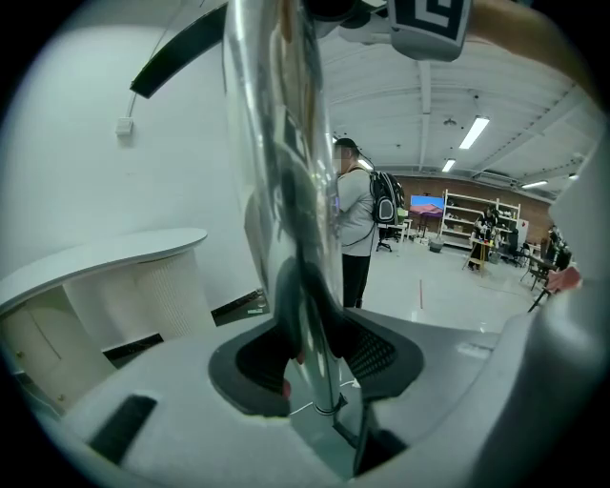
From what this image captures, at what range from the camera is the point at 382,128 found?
89.08 inches

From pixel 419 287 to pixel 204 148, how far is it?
118.75 inches

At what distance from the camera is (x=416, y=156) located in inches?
120.32

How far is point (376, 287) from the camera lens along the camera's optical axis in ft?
6.53

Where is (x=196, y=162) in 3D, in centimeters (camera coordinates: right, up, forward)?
(-72.0, 49.7, 71.0)

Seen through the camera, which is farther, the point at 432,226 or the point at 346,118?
the point at 432,226

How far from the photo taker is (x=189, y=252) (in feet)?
1.51

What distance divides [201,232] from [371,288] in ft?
7.00

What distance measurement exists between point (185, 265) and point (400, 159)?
505.5cm

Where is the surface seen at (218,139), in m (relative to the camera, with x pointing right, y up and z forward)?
(-0.627, 0.695, 0.772)

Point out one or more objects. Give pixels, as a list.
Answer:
- shiny wand [286, 171]

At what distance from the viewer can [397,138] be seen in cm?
248.9

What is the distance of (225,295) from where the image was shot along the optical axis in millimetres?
1027

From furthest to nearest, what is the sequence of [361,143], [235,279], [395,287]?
[361,143], [395,287], [235,279]

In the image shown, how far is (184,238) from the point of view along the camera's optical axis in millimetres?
428

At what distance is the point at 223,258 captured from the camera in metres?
0.98

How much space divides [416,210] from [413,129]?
2.96 m
